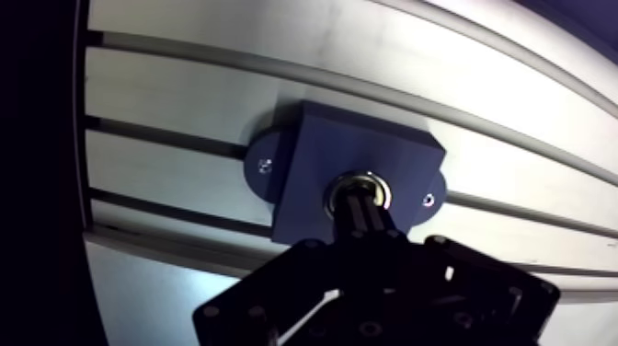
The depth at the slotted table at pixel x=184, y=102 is 177 millimetres.
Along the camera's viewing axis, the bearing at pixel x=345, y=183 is 172 millimetres out.
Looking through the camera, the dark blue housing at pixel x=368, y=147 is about 166 millimetres away.
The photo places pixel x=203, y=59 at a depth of 170 millimetres.
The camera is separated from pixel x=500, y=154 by 195 millimetres.
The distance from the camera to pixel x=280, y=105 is 180 millimetres.
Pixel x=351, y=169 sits 171 millimetres from the camera.
